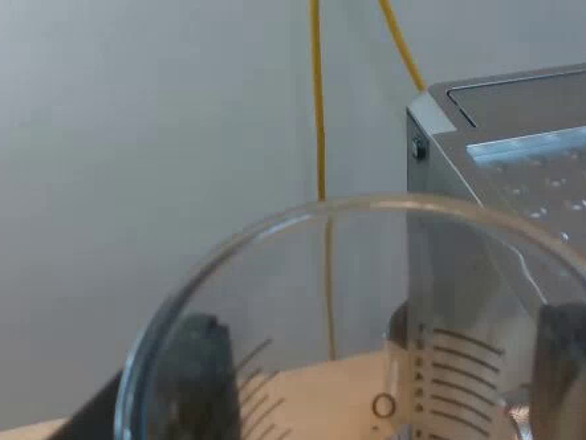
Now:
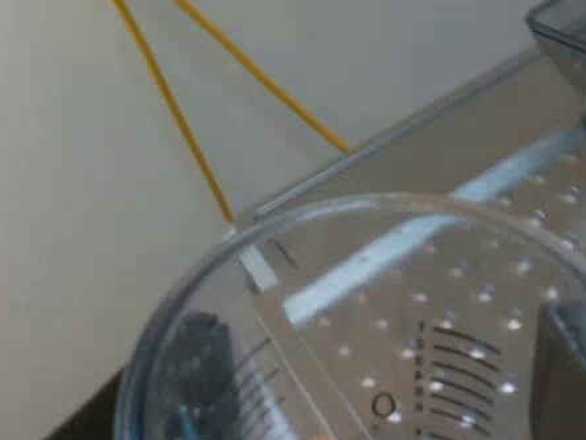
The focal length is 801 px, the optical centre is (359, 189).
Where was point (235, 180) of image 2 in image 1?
[341, 134]
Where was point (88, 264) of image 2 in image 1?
[188, 158]
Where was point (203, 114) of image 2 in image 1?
[339, 62]
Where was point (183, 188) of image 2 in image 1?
[295, 123]
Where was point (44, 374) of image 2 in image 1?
[111, 242]
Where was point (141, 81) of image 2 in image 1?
[298, 12]
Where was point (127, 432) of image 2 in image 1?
on the gripper
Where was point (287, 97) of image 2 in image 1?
[418, 74]
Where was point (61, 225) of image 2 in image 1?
[180, 114]
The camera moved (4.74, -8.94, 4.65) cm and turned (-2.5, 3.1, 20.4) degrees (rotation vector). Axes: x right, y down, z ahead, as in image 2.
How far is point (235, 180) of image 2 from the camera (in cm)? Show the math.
Match in image 1: (341, 134)
Lens distortion: small
With the camera's turn undone = (341, 134) rotated by (2.5, -3.1, -20.4) degrees = (274, 117)
Parallax in y = 117 - 180 = -63 px
Pixels from centre = 117 - 189 = -72 px
Depth = (focal length * move down - pixels from centre * move ahead) / parallax = (801 * (-8.94) - (-72) * 4.65) / (-63) = (-7160.94 - (-334.8)) / (-63) = -6826.14 / (-63) = 108.4 cm
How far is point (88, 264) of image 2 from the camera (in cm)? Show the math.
Match in image 1: (188, 158)
Lens distortion: small
With the camera's turn undone = (188, 158) rotated by (2.5, -3.1, -20.4) degrees = (137, 193)
Parallax in y = 193 - 264 = -71 px
Pixels from centre = 193 - 189 = 4 px
Depth = (focal length * move down - pixels from centre * move ahead) / parallax = (801 * (-8.94) - 4 * 4.65) / (-71) = (-7160.94 - 18.6) / (-71) = -7179.54 / (-71) = 101.1 cm
